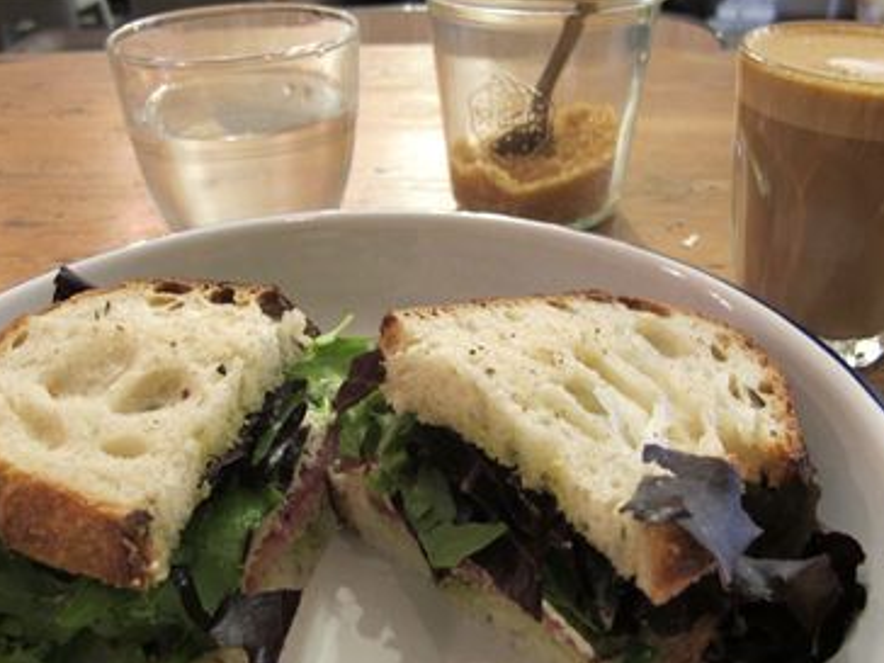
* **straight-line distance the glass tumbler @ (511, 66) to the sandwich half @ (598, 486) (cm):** 19.0
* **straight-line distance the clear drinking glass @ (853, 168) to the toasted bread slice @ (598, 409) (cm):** 10.4
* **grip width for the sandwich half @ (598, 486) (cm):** 8.0
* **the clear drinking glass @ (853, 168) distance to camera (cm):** 37.8
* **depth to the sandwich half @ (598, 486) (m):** 0.307
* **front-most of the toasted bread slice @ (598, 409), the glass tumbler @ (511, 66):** toasted bread slice
